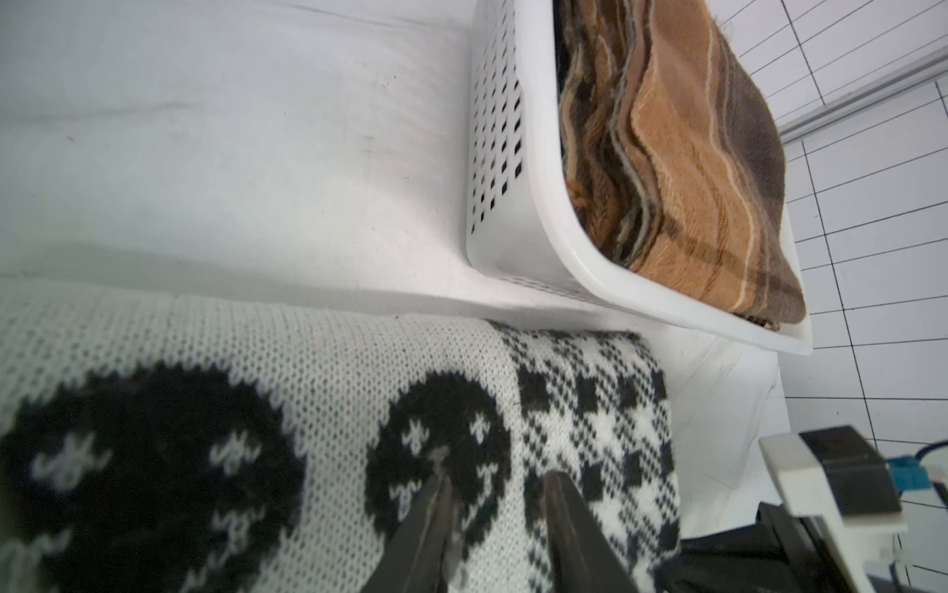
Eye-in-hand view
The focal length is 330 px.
**Question:** How far is the white basket near (528, 243) from the tool's pointing line, up or down, in the wrist camera image? Give it in cm. No need to be exact. Say it as you would aloud.
**Answer:** up by four centimetres

**Question:** lateral offset of the white basket near (528, 243) from the gripper fingers? Give it in cm. No need to be exact. Say it as you would aloud.
**Answer:** right by two centimetres

**Question:** Robot, how far forward along the gripper's pointing direction is the white basket near (528, 243) from your fingertips? Give it in cm. No need to be exact. Say it as you would aloud.
**Answer:** eight centimetres

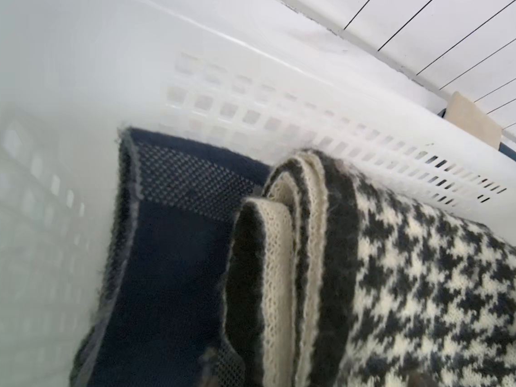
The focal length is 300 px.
**Question:** How far is the white basket near (44, 53) from the tool's pointing line, up or down, in the wrist camera image? Give it in cm. No need to be exact. Say it as you would aloud.
**Answer:** up by nine centimetres

**Question:** lateral offset of the white basket near (44, 53) from the gripper fingers? Give it in cm. No need to be exact. Say it as you would aloud.
**Answer:** left by six centimetres

**Question:** Robot, how far forward along the gripper's pointing direction is the white basket near (44, 53) from your fingertips? Give it in cm. No need to be exact. Say it as you would aloud.
**Answer:** two centimetres

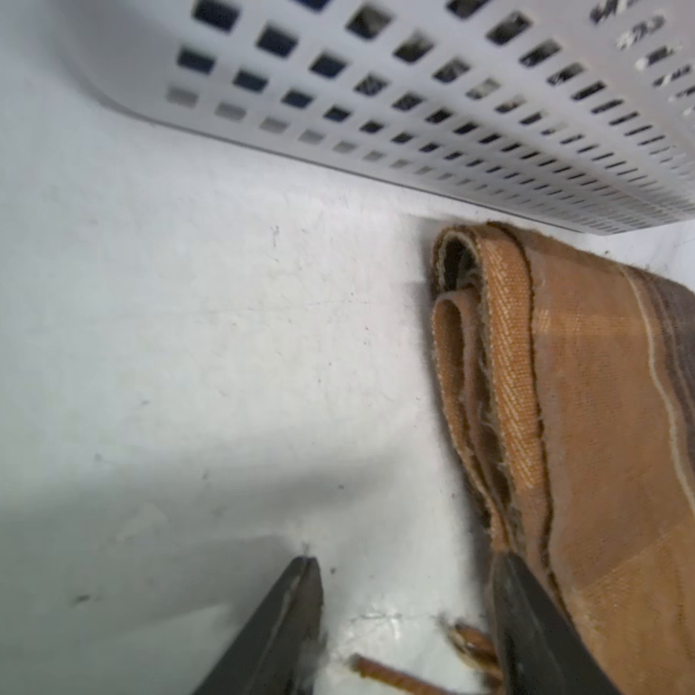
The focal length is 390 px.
**Question:** How far is the white basket near (605, 117) from the tool's pointing line, up or down, in the wrist camera image? Give it in cm. No need to be exact. Say it as you would aloud.
**Answer:** up by nine centimetres

**Question:** lateral offset of the white basket near (605, 117) from the gripper fingers? Give it in cm. No need to be exact. Say it as you would aloud.
**Answer:** right by six centimetres

**Question:** Robot, how far forward along the gripper's pointing direction is the white basket near (605, 117) from your fingertips? Give it in cm. No need to be exact. Say it as you would aloud.
**Answer:** six centimetres

